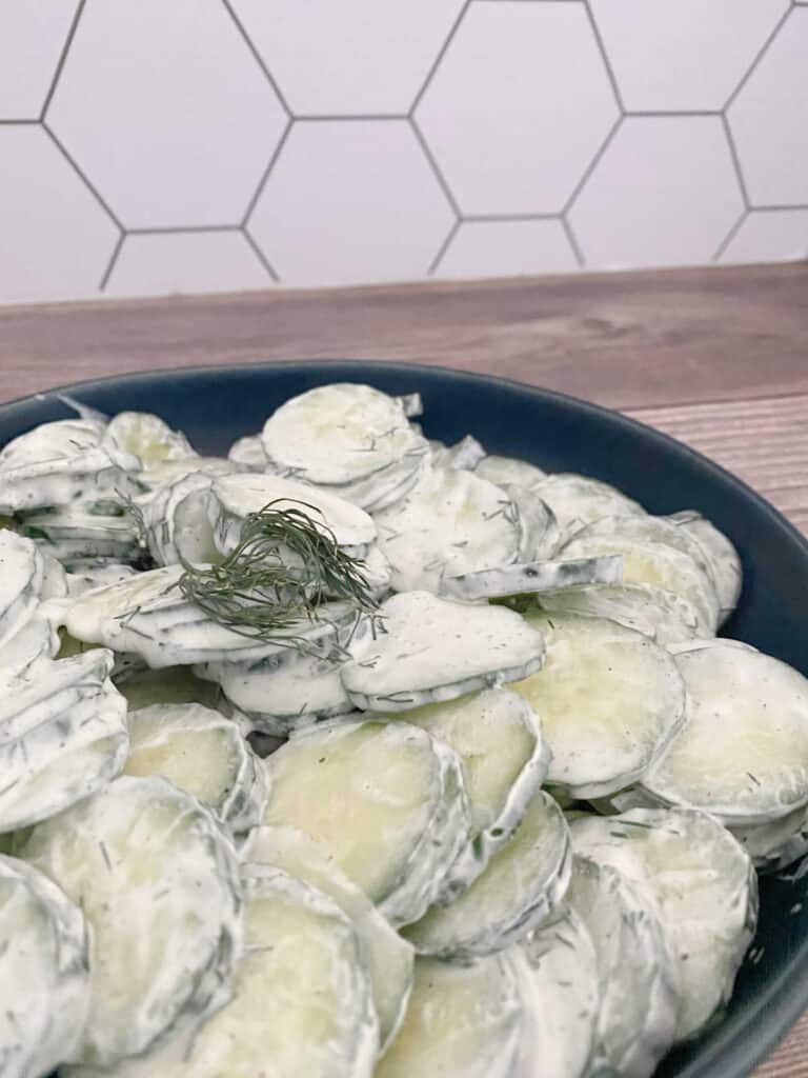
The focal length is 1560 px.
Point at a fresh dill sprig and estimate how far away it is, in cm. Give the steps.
Location: (278, 578)
Edge pixels: (183, 593), (360, 563)
Size in pixels = √((360 − 183)² + (593 − 563)²) = 180 px
Physical size ≈ 3.8 cm
Depth = focal length × physical size ÷ size in pixels = 1560 × 3.8 ÷ 180 = 32.9 cm
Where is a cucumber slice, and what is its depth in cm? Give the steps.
Location: (144, 907)
Edge pixels: (134, 778), (146, 1047)
Size in pixels = √((146 − 134)² + (1047 − 778)²) = 269 px
Physical size ≈ 5.1 cm
Depth = focal length × physical size ÷ size in pixels = 1560 × 5.1 ÷ 269 = 29.6 cm
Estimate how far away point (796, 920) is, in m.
0.335
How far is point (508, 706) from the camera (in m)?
0.325
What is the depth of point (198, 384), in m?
0.446
